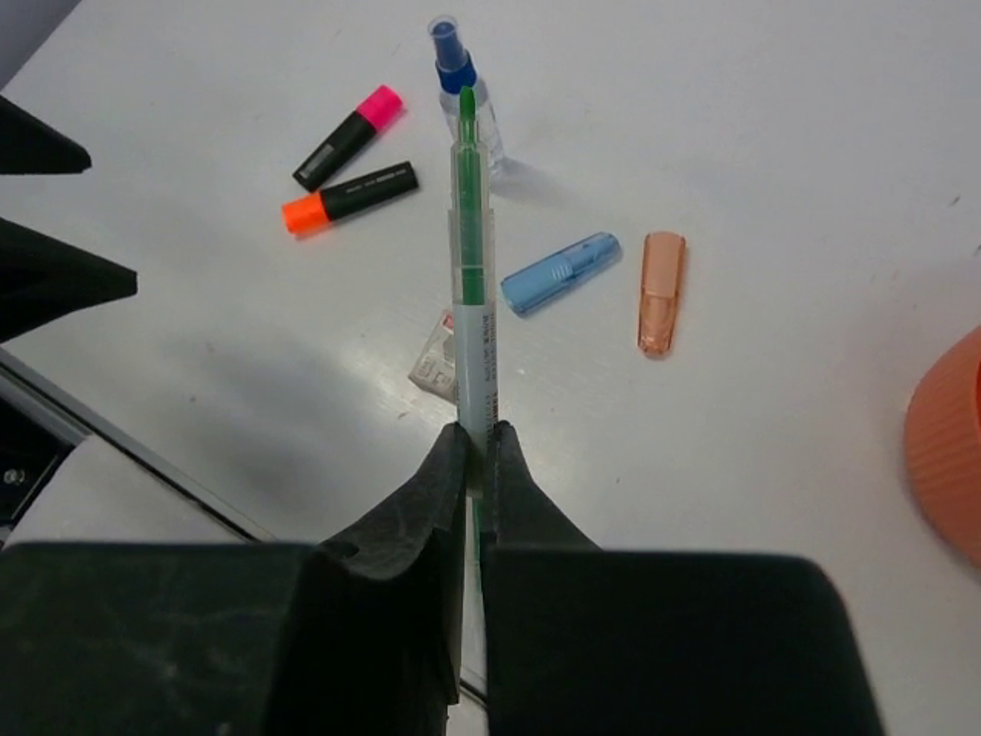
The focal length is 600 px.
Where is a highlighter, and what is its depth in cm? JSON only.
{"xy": [359, 129], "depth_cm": 47.1}
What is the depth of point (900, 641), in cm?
31.0
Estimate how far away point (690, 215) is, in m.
0.412
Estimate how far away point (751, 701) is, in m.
0.029
